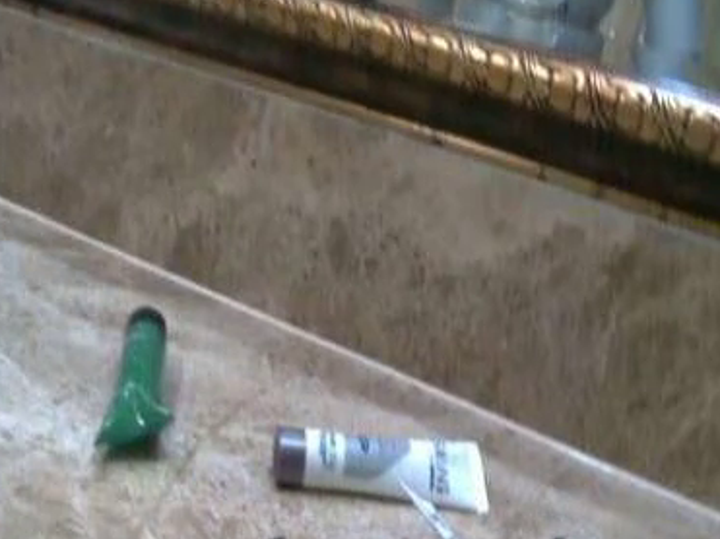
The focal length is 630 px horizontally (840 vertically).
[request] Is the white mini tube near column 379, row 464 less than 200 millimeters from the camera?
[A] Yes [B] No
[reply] [B] No
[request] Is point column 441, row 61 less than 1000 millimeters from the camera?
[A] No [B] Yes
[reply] [B] Yes
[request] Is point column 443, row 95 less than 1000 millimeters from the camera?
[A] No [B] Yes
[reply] [B] Yes
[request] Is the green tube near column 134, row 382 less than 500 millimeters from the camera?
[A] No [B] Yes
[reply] [B] Yes
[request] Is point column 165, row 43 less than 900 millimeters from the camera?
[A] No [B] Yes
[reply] [B] Yes
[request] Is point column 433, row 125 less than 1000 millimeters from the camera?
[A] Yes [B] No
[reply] [A] Yes
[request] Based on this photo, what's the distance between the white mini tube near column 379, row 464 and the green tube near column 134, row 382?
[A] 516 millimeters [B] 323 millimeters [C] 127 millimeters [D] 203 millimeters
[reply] [C] 127 millimeters
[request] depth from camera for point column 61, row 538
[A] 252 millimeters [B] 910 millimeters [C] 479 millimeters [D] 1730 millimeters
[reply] [A] 252 millimeters
